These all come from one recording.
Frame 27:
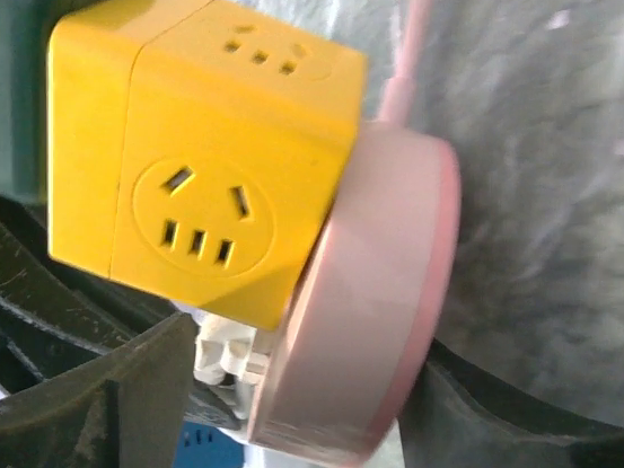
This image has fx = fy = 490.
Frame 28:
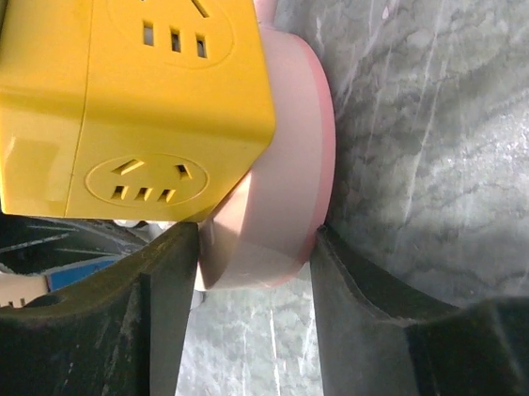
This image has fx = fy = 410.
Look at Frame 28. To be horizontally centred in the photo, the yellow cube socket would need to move right.
